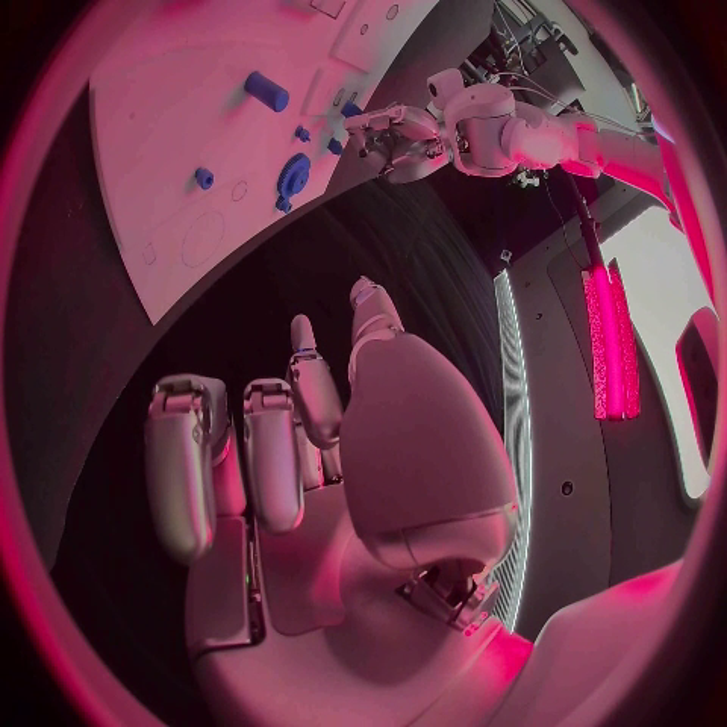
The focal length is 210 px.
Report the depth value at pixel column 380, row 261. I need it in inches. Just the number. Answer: 36.1
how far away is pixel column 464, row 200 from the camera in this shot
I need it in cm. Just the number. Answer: 190.6
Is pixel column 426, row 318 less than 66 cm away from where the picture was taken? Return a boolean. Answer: false
